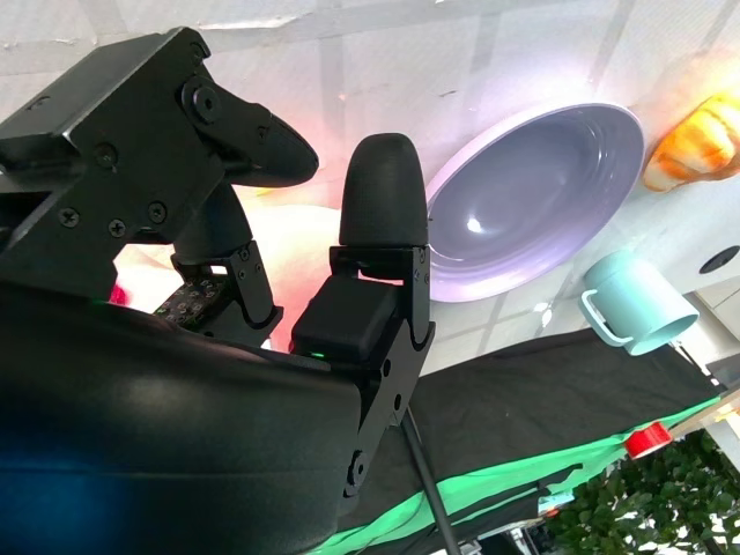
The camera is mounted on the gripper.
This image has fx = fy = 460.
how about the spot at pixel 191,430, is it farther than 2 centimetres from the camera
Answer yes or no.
Yes.
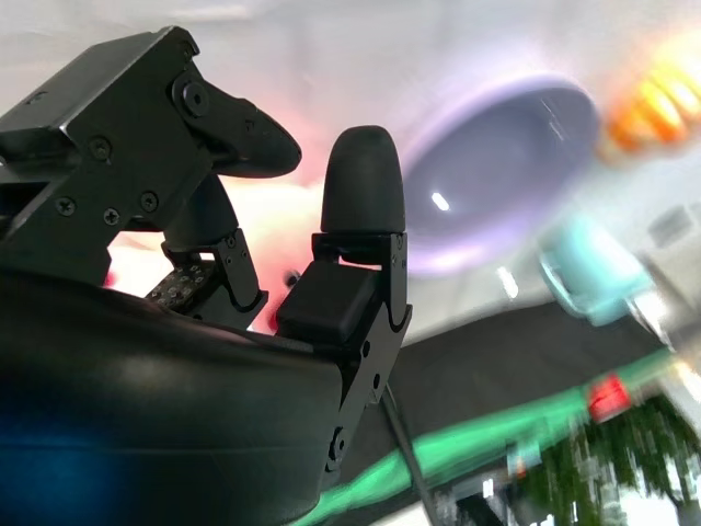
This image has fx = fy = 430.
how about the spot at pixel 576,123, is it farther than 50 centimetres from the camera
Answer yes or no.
No.
